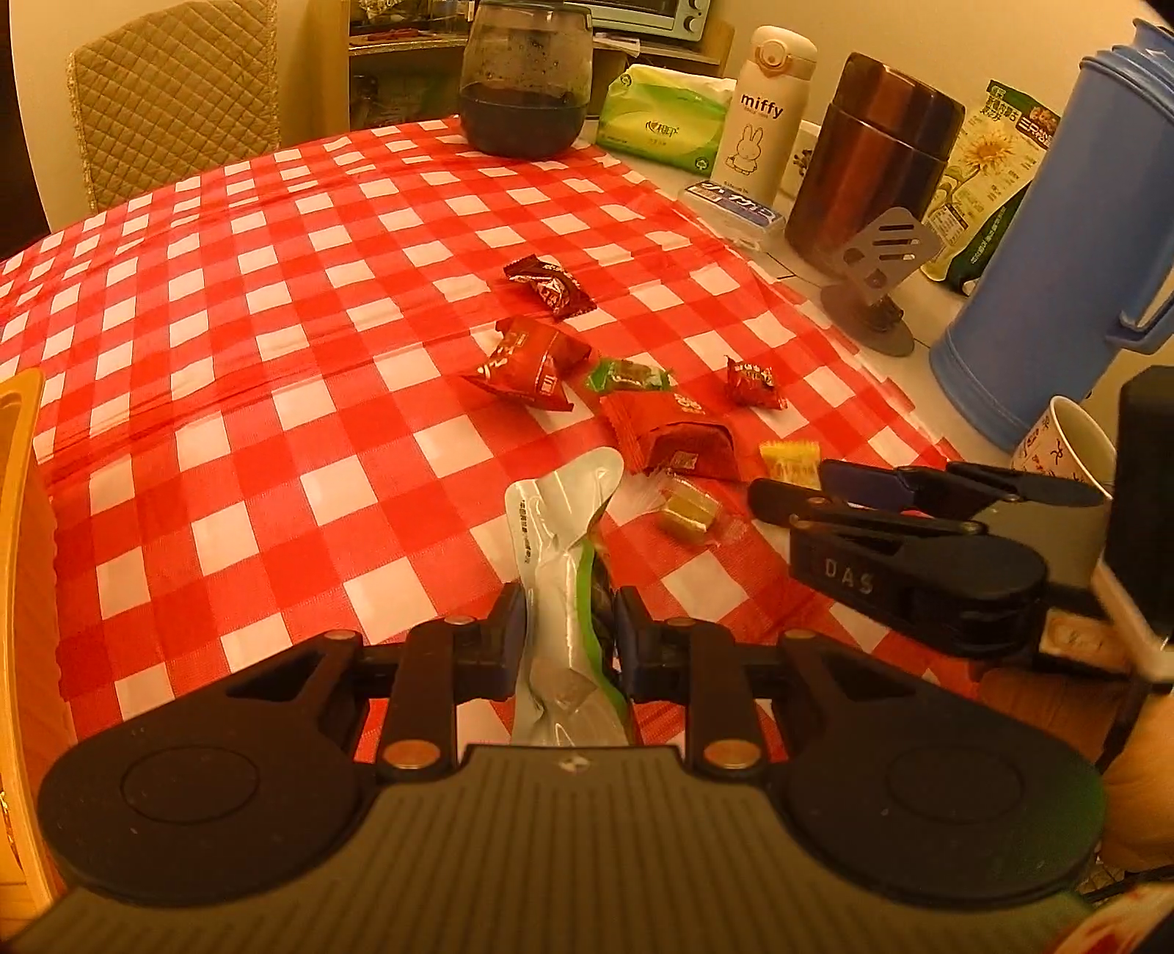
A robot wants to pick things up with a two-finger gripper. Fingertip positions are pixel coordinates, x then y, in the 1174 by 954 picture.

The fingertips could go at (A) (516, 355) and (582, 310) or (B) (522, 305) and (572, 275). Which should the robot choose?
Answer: B

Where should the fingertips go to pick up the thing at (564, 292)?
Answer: [[492, 300], [566, 268]]

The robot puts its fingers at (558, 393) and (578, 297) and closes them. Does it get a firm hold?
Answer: No

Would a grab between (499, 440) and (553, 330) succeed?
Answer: Yes

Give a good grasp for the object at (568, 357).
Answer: [[456, 366], [602, 432]]

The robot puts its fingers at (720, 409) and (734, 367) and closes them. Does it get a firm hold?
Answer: Yes

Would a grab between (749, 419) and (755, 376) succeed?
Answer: Yes

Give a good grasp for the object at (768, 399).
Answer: [[740, 431], [743, 359]]

